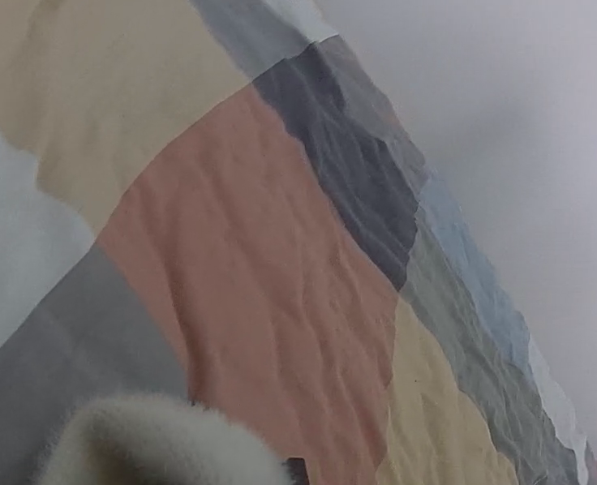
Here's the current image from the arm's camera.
Question: distance camera point column 96, row 311
Answer in m.
Answer: The camera is 0.195 meters from point column 96, row 311.

Question: Depth of the patchwork quilt seen at column 251, row 278 from the viewer? Answer in m.
Answer: It's about 0.289 meters away.

Question: Quick one: depth of point column 24, row 104? Answer in m.
Answer: Estimated at 0.216 meters.

Question: In the actual world, point column 530, row 138 is how far from the patchwork quilt seen at column 251, row 278? Answer in m.
Answer: About 0.920 meters apart.

Question: What's the range from the camera to point column 414, row 192? Answer in m.
Answer: The depth is 0.608 meters.

Question: Determine whether point column 554, row 155 is positioned farther from the camera than point column 223, row 80. Reply YES or NO.
Answer: YES

Question: What's the camera's distance to point column 530, row 138? Answer in m.
Answer: Approximately 1.066 meters.

Question: Need depth of point column 577, row 122 from the camera. Answer in m.
Answer: 1.035 meters, roughly.

